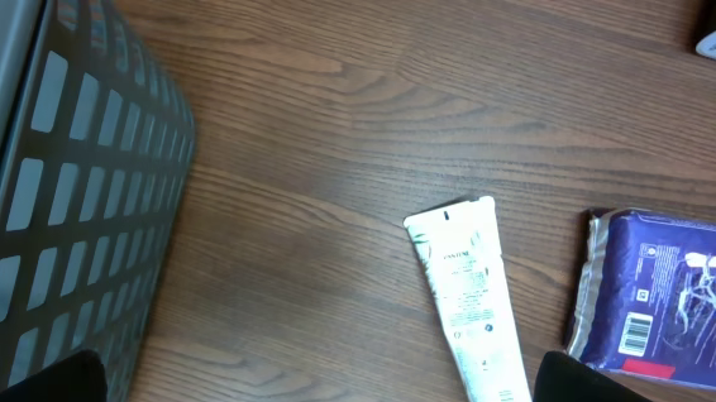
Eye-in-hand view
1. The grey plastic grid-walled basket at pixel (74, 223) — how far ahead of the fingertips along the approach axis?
0.092 m from the fingertips.
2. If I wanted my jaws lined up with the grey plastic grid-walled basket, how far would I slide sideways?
Should be 0.105 m to the left.
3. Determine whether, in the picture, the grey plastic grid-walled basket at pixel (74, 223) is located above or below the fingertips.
In the picture, the grey plastic grid-walled basket at pixel (74, 223) is above the fingertips.
